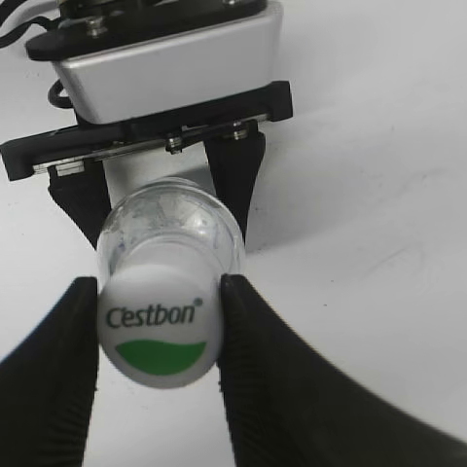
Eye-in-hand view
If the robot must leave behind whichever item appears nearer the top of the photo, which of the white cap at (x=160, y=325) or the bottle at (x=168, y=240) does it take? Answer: the white cap
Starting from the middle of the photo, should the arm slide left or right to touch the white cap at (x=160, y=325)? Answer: left
